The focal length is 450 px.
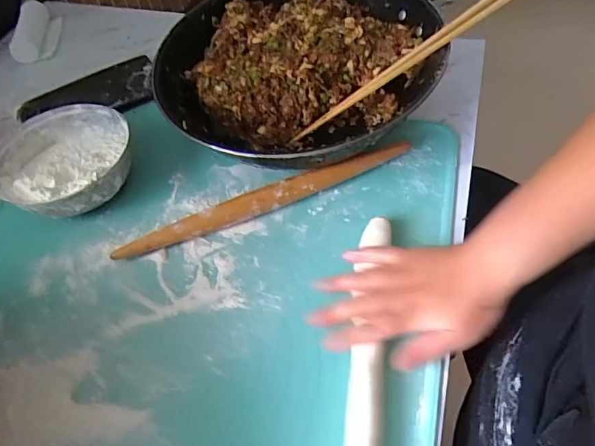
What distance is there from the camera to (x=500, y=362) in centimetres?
35.2

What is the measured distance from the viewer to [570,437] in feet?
0.843

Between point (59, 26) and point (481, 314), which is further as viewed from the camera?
point (59, 26)

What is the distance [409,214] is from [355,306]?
0.443 feet

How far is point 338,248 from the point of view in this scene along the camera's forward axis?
44.2 cm

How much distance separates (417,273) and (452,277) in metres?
0.030

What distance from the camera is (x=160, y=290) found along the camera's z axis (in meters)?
0.430

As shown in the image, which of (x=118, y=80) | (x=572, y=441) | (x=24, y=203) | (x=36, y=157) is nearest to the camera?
(x=572, y=441)

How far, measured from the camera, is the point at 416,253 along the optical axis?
15.35 inches

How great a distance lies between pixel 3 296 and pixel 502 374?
0.451m

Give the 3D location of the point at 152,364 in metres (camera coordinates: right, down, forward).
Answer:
(-0.124, 0.121, 0.386)

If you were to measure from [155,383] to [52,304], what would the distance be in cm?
13.8

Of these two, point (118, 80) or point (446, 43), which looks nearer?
point (446, 43)

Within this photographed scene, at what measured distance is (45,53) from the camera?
2.237ft

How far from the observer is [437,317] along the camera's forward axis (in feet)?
1.146

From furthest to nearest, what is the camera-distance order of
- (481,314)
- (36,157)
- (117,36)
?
(117,36) > (36,157) > (481,314)

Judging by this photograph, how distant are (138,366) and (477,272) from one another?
0.289m

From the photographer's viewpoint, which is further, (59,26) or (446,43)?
(59,26)

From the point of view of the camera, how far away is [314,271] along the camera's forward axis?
42.7 centimetres

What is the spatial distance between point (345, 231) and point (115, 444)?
0.892 ft

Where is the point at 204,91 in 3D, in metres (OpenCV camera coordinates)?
(-0.105, -0.148, 0.516)

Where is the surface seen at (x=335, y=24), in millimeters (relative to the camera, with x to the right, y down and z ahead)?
(43, -227, 521)

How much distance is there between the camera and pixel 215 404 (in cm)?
36.9
